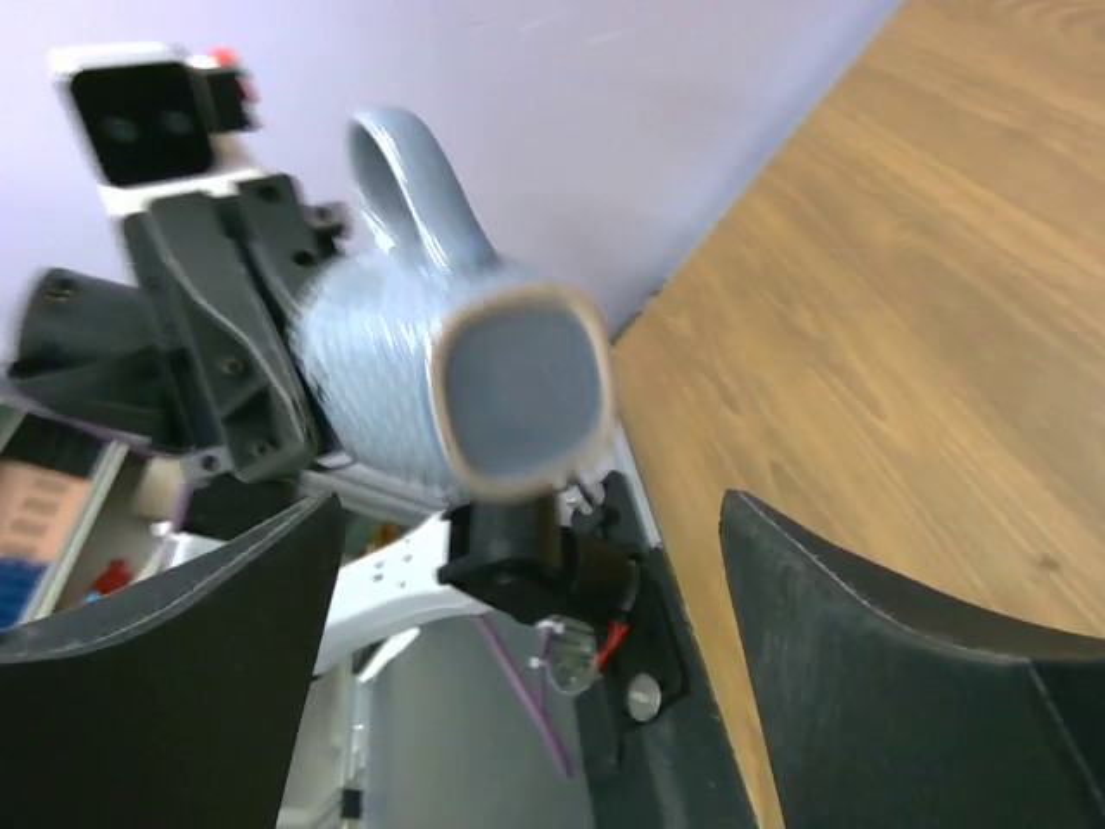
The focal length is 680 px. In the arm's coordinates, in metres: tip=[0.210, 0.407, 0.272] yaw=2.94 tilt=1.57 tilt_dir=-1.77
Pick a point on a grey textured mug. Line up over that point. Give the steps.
Grey textured mug: pixel (458, 370)
Where the gripper would land: (529, 507)
Error right in the image ≈ 0.018 m (measured in the arm's xy plane; from this camera angle, the point appears left of the landing spot)
Error up in the image ≈ 0.010 m
Image right, in the arm's axes = (cos(yaw), sin(yaw)) = (cos(2.94), sin(2.94)) = (-0.980, 0.200)
Image up, in the arm's axes = (-sin(yaw), cos(yaw)) = (-0.200, -0.980)
Move = error right * image right + error up * image up = 0.018 * (-0.980, 0.200) + 0.010 * (-0.200, -0.980) = (-0.020, -0.006) m
Target = tip + move = (0.210, 0.407) + (-0.020, -0.006) = (0.190, 0.401) m
Length of the move = sqrt((-0.020)^2 + (-0.006)^2) = 0.021 m
Already lined up (within 0.02 m)? 0.021 >= 0.02, so no
